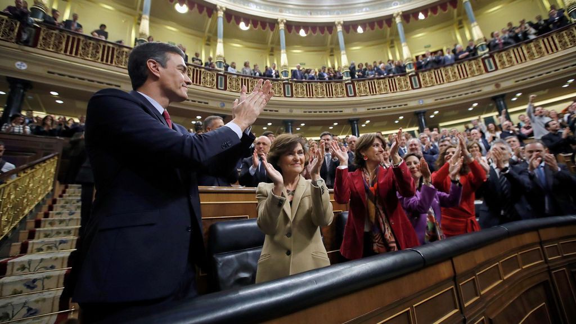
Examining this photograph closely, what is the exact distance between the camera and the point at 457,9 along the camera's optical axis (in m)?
10.6

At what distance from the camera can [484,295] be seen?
3.73 feet

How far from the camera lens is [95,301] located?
60cm

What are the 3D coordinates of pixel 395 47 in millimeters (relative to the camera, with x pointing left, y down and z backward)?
(-5212, -5539, -12016)

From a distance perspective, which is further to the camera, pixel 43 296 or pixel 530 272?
pixel 43 296

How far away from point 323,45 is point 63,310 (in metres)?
13.0

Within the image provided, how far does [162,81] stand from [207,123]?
167 cm

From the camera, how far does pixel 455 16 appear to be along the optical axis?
35.7 ft

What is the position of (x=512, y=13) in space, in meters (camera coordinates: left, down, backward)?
(-9.23, -6.11, -10.20)

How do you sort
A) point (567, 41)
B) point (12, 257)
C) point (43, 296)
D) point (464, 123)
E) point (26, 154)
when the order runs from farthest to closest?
1. point (464, 123)
2. point (567, 41)
3. point (26, 154)
4. point (12, 257)
5. point (43, 296)

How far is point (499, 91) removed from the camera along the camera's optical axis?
801 centimetres

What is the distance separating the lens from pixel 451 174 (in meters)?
2.02

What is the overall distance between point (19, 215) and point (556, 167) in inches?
219

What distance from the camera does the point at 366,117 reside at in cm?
937

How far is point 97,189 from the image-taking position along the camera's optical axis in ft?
2.49

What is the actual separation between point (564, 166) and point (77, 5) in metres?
13.1

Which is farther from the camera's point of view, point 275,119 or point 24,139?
point 275,119

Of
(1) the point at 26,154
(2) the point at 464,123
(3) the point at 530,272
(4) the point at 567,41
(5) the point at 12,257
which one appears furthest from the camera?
(2) the point at 464,123

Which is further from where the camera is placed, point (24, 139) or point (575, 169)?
point (24, 139)

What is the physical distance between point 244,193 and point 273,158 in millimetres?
968

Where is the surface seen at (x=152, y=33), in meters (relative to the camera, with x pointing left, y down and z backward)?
(5.41, -5.14, -9.92)

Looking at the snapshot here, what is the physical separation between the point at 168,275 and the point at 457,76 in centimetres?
1048

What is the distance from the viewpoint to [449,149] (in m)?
2.40
